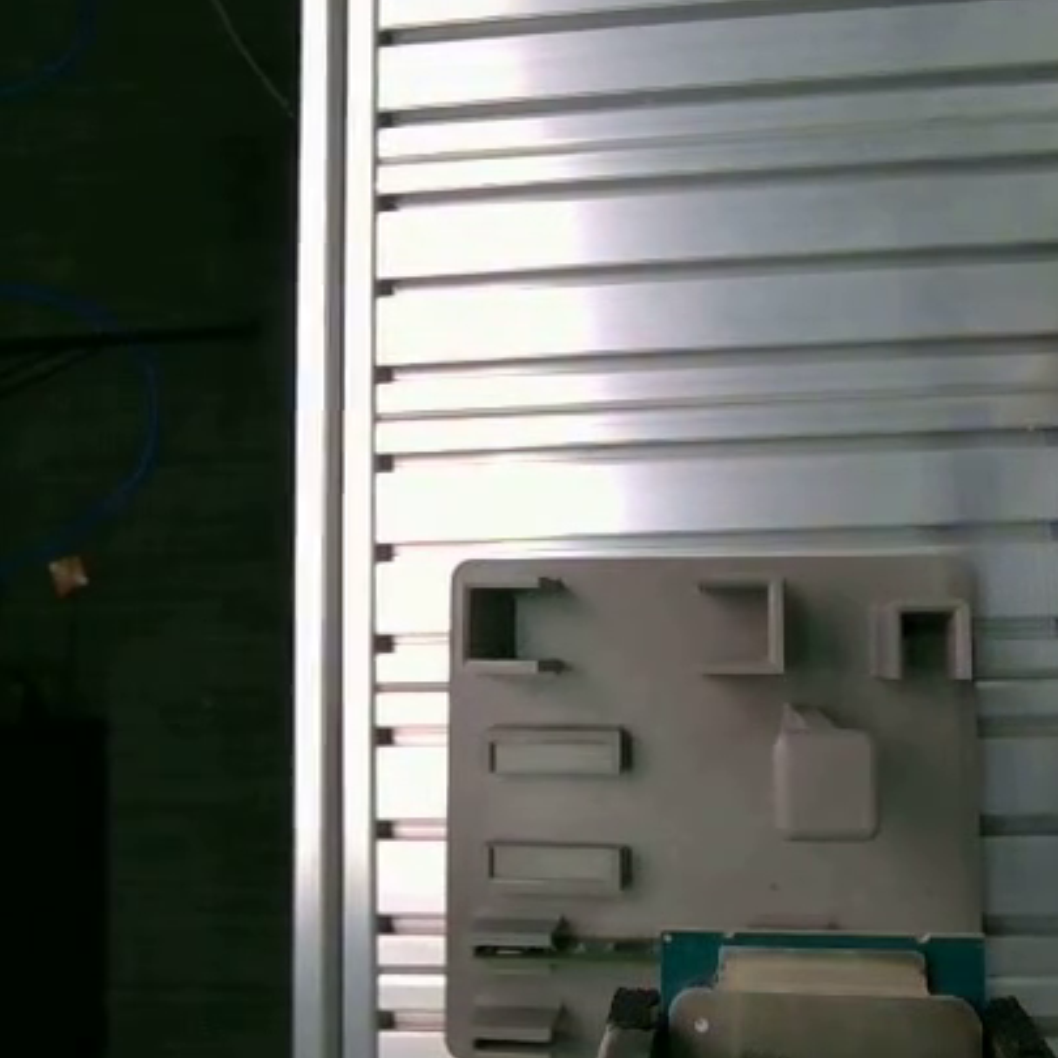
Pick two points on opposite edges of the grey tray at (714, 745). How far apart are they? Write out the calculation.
Physical size ~ 21.9 cm
Edges: (448, 809), (980, 809)
Size in pixels = 980 - 448 = 532 px
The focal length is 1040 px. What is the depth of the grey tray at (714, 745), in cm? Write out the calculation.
Distance from the camera = focal length * physical size / size in pixels = 1040 * 21.9 / 532 = 42.8 cm
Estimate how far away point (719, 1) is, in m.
0.461
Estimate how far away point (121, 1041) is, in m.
1.351
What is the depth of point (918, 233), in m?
0.443
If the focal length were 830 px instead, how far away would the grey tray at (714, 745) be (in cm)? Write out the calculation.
Distance from the camera = focal length * physical size / size in pixels = 830 * 21.9 / 532 = 34.2 cm
